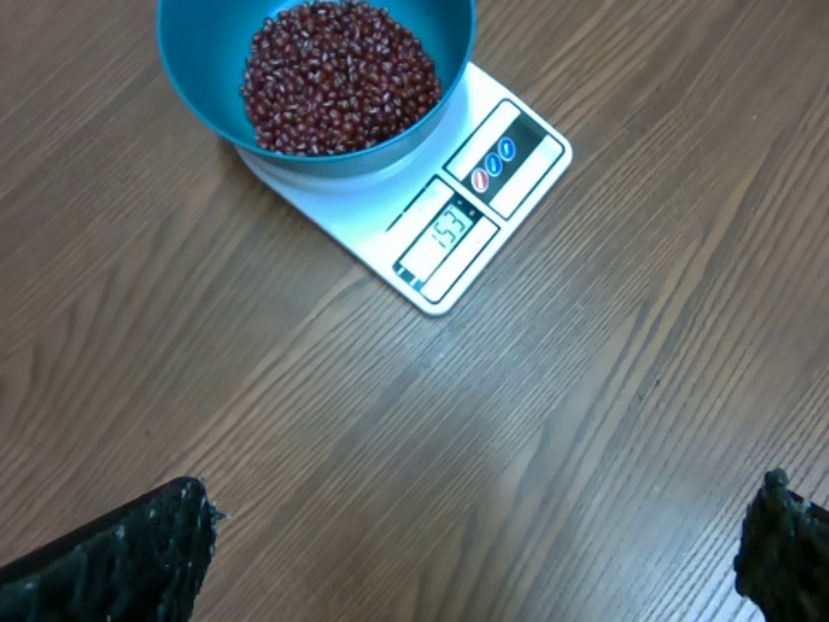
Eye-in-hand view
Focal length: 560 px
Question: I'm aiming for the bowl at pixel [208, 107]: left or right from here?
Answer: left

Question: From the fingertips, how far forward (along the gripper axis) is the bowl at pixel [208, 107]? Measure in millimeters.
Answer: roughly 253mm

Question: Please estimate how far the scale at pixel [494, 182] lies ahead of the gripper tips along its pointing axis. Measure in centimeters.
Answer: roughly 30.2cm

